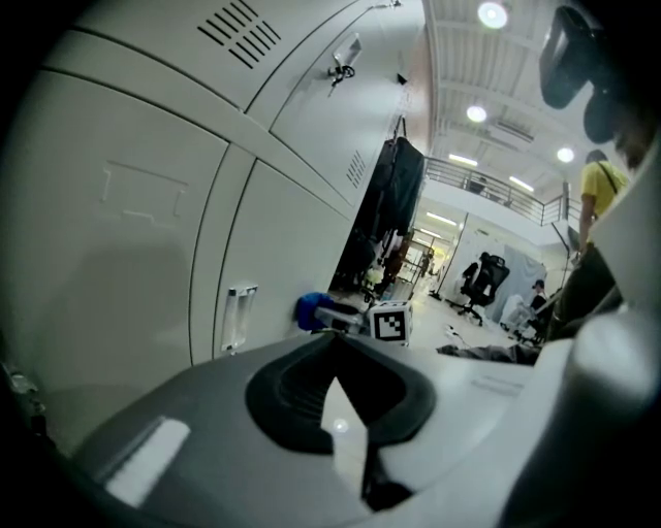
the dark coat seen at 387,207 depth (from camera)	93.1 cm.
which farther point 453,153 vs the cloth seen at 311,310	Point 453,153.
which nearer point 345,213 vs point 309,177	Point 309,177.
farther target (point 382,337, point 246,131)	Point 382,337.
